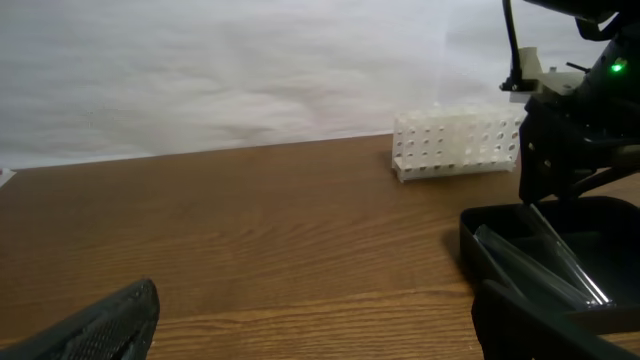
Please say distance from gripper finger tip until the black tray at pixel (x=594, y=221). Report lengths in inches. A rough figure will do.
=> around 16 inches
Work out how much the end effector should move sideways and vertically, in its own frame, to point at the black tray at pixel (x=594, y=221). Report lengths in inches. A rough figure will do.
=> 12 inches to the right, then 5 inches down
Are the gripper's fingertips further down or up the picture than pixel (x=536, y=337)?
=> up
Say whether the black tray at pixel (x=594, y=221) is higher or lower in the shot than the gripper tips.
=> higher
